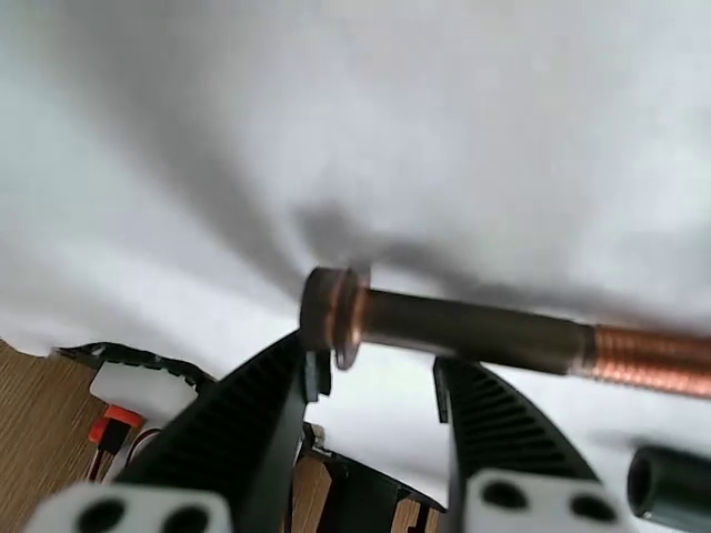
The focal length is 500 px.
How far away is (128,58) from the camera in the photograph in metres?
0.08

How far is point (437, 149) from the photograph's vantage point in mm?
74

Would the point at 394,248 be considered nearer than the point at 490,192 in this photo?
No

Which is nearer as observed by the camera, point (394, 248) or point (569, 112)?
point (569, 112)

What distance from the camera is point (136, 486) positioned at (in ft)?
0.26

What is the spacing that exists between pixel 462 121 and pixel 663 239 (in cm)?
3.4

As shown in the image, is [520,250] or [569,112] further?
[520,250]

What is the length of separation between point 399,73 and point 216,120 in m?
0.04

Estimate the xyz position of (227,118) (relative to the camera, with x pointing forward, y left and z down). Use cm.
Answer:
(8.4, 2.2, -2.5)

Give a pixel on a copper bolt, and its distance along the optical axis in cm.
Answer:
(467, 329), 10.0 cm

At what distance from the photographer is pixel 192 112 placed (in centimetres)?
8.6

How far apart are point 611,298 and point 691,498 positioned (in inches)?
3.58

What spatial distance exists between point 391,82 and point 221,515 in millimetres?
65

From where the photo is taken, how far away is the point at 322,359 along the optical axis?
0.397ft

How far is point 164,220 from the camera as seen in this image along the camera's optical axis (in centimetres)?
12.1

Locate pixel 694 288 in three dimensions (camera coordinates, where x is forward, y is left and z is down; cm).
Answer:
(8.0, -5.4, 0.3)

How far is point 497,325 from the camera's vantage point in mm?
99

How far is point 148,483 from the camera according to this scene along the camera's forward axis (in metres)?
0.08
